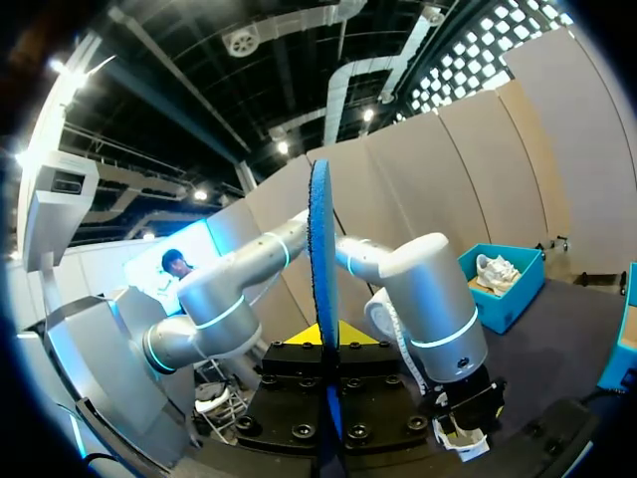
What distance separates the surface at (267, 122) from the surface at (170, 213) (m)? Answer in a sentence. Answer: From the surface at (267, 122) to the surface at (170, 213) it is 3.8 meters.
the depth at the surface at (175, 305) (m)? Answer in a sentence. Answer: The surface at (175, 305) lies at roughly 1.5 meters from the camera.
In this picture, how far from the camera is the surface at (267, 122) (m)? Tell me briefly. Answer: The surface at (267, 122) is at a depth of 5.0 meters.
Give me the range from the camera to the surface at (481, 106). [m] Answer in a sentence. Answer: The surface at (481, 106) has a depth from the camera of 1.3 meters.
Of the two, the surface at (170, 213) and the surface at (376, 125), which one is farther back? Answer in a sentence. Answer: Between the surface at (170, 213) and the surface at (376, 125), the more distant from the lens is the surface at (376, 125).
